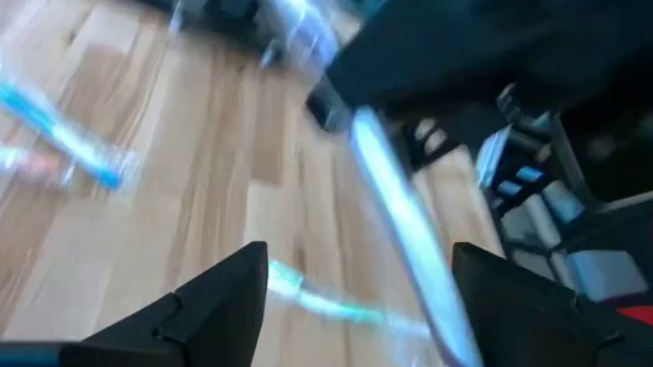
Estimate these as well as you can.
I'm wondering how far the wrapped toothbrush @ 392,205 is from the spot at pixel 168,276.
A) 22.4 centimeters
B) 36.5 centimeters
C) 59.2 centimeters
A
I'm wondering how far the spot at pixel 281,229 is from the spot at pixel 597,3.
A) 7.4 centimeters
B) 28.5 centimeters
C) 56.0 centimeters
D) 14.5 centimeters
B
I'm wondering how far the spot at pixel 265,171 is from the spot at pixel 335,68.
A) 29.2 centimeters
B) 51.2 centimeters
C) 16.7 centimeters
A
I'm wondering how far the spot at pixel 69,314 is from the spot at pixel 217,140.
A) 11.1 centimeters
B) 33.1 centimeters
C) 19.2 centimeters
C
